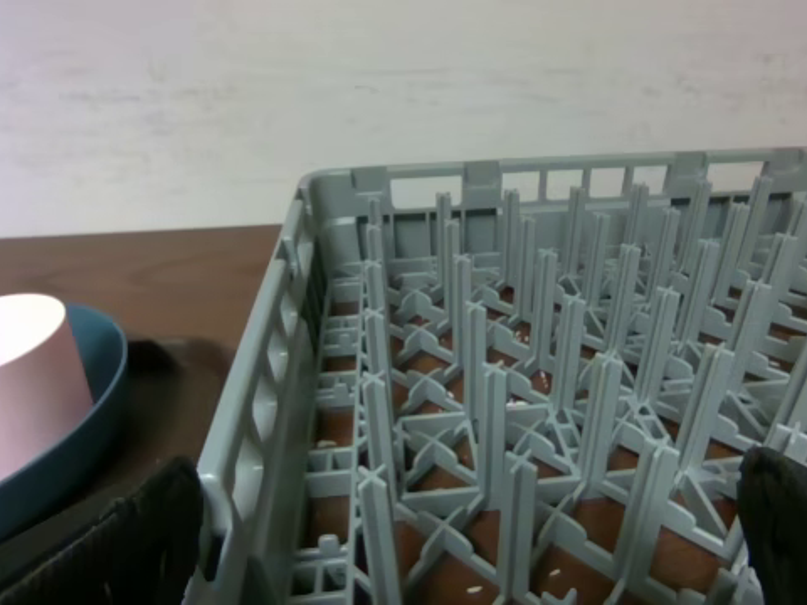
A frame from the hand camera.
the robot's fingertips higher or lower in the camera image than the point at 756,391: lower
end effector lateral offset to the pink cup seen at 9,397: left 21.1 centimeters
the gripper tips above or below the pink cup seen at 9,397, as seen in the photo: below
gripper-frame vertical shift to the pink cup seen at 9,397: down 7.6 centimeters
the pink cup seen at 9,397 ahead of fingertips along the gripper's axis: 13.8 centimeters
